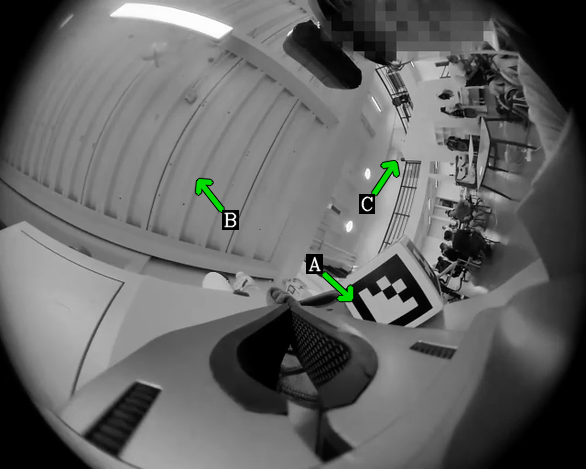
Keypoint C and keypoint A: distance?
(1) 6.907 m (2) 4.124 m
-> 1
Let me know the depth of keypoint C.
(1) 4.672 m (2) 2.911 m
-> 1
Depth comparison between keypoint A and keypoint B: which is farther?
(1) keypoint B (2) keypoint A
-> 1
